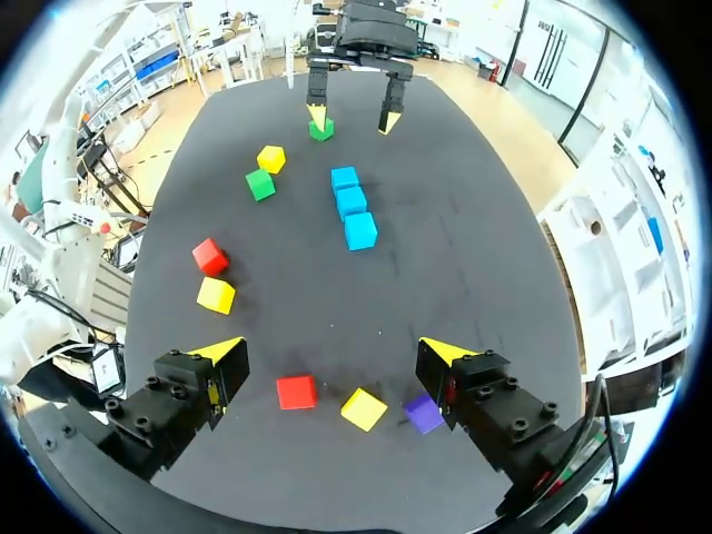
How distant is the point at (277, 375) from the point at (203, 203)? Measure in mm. 275 millimetres.
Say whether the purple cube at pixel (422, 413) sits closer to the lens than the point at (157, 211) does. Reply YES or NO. YES.
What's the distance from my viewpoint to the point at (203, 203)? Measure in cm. 31.4 centimetres.
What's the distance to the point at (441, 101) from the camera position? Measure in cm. 46.4 centimetres.
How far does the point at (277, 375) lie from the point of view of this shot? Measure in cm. 21.5 centimetres.
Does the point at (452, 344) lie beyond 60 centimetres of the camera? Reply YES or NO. NO.
